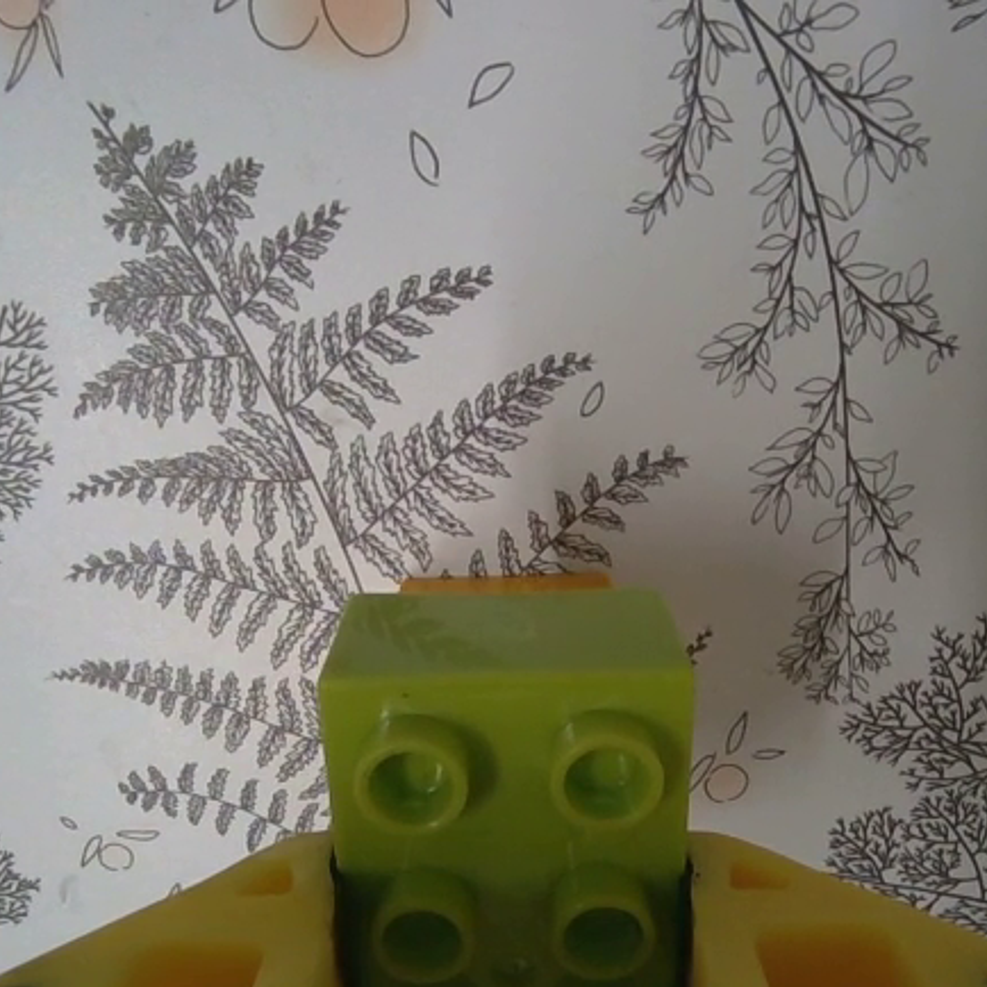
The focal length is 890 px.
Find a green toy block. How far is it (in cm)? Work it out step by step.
Position in the image: (506, 733)
Opposite edges: (333, 840), (685, 840)
Size in the image = 685 - 333 = 352 px
Actual size ≈ 3.2 cm
Depth = focal length * actual size / size in the image = 890 * 3.2 / 352 = 8.1 cm
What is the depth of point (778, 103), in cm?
11.3
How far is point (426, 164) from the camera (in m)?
0.115
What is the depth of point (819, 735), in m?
0.144
